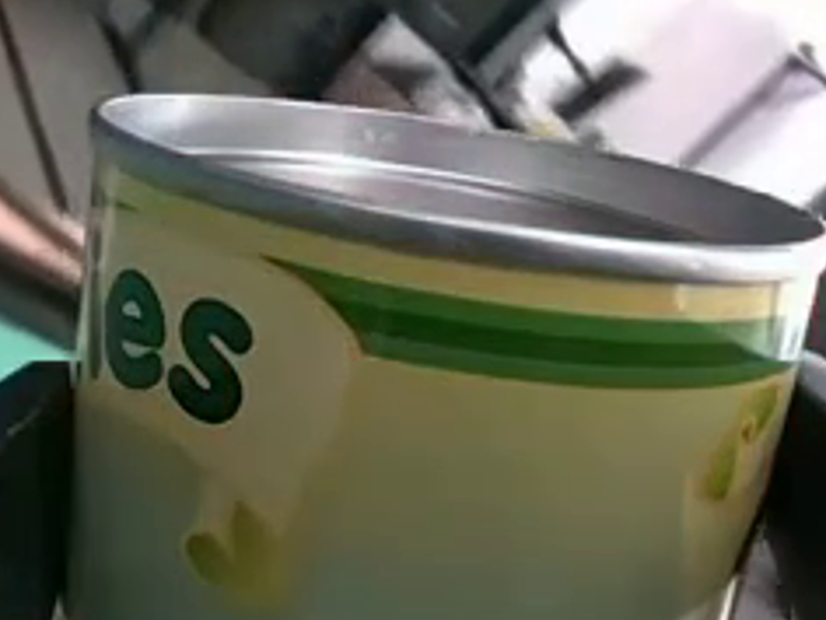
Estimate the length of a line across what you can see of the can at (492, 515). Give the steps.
Real size: about 5.5 cm
Opposite edges: (74, 474), (746, 541)
Size in the image = sqrt((746 - 74)^2 + (541 - 474)^2) = 675 px
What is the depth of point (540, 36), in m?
5.242
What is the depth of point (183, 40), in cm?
490.8
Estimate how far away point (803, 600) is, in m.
0.096
